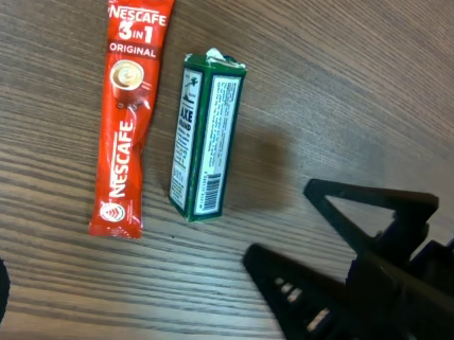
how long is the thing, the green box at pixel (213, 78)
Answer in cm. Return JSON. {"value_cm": 10.0}
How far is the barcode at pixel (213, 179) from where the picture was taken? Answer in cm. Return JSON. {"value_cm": 20.6}
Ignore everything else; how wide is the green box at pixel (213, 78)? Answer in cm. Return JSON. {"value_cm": 3.4}
